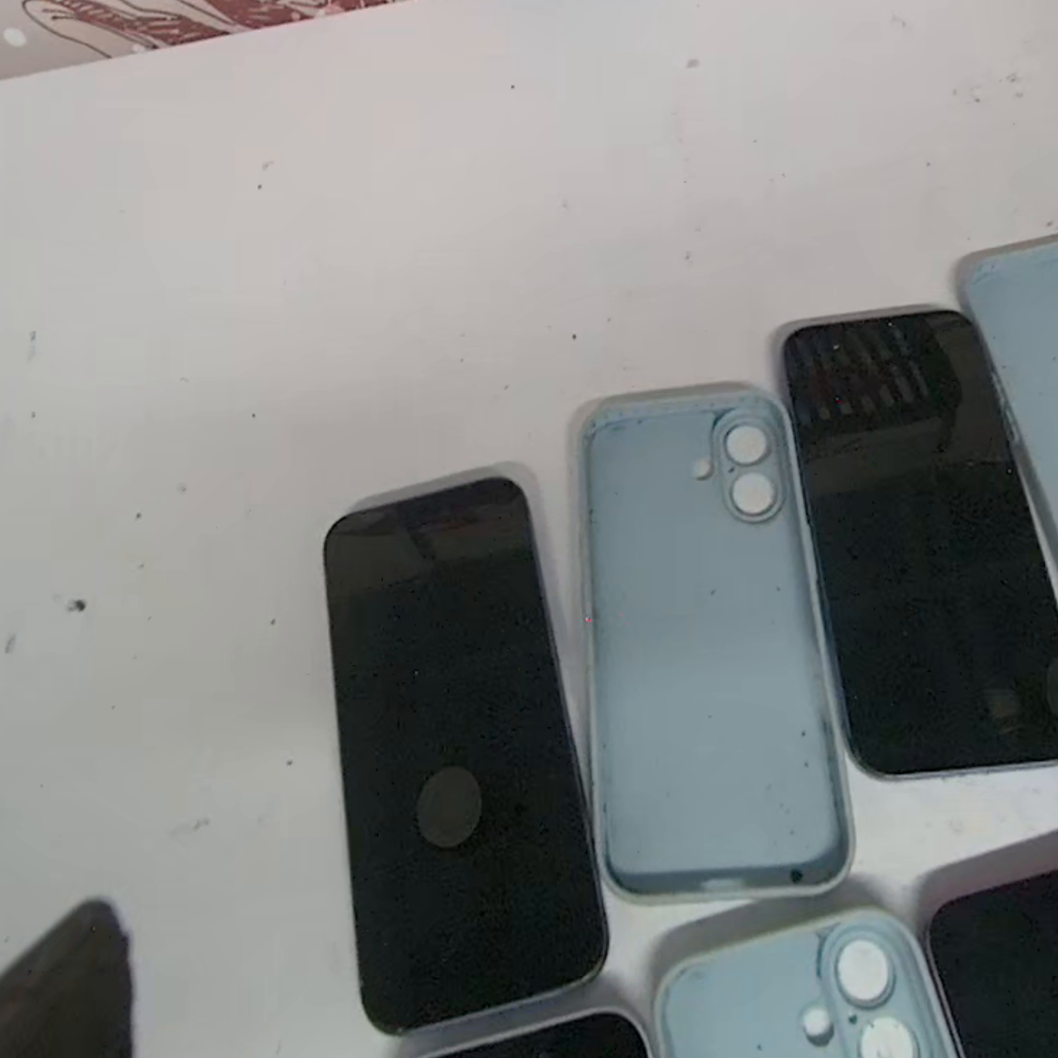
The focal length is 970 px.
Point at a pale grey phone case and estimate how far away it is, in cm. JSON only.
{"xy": [713, 672], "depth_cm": 31.1}
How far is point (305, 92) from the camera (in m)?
0.444
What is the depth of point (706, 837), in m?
0.289
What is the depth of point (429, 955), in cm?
27.5
